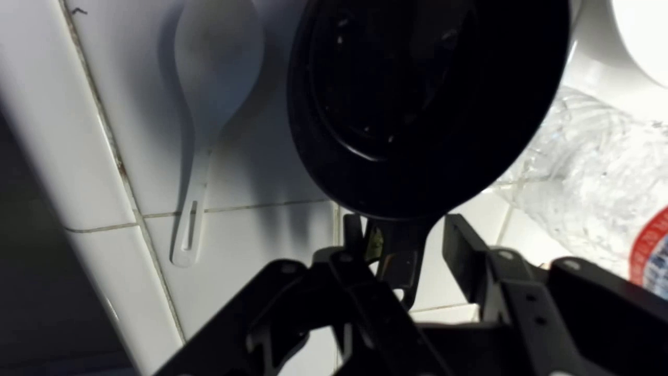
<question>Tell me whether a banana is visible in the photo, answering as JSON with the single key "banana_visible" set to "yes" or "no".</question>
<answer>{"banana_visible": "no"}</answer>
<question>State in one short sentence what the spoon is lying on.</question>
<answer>The spoon is lying on a white tiled surface.</answer>
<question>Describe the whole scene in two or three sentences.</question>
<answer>A black gripper reaches in from the bottom of the view, at the handle of a dark, round pan or pot on a white tiled surface. A white spoon lies to the left, and a clear plastic item with a partly visible red-edged label is on the right. Part of a white, rounded object shows in the top right corner.</answer>
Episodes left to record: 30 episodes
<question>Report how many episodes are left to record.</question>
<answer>30 episodes</answer>
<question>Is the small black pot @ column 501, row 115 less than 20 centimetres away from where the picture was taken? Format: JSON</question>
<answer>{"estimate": true}</answer>
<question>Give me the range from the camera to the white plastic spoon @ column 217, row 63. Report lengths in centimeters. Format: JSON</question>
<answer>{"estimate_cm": 15.5}</answer>
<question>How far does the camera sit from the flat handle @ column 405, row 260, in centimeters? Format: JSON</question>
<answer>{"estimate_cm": 16.7}</answer>
